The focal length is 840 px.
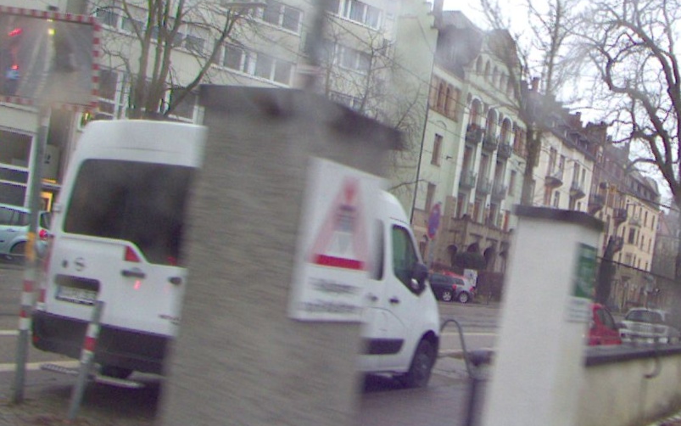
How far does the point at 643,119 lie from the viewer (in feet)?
104

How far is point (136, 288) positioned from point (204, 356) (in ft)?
3.02

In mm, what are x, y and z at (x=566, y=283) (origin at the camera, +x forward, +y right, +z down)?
(5291, 1471, 442)

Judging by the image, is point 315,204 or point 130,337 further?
point 130,337

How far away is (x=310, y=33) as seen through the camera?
303 centimetres

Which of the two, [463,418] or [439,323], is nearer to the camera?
[463,418]

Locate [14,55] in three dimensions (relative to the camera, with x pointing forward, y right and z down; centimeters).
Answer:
(3820, -1356, -632)

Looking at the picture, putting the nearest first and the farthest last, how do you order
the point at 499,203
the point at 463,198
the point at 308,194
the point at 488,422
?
1. the point at 308,194
2. the point at 488,422
3. the point at 463,198
4. the point at 499,203

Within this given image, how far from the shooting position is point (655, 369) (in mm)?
8046

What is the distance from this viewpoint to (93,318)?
776 cm

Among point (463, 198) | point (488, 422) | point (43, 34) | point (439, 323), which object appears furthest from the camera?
point (463, 198)

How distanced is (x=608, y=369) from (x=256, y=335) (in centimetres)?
453

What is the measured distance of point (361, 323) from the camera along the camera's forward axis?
3.06m

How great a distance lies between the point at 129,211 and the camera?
25.4 ft

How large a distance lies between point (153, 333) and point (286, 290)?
495 cm

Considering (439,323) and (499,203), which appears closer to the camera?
(439,323)

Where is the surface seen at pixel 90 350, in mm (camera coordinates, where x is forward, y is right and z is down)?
(6746, -1909, 1037)

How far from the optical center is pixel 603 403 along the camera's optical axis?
21.1ft

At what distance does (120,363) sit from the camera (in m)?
7.23

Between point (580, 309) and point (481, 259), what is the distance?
52039mm

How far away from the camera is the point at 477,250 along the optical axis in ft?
209

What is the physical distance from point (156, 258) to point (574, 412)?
3753 mm

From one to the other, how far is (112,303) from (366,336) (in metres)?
5.00
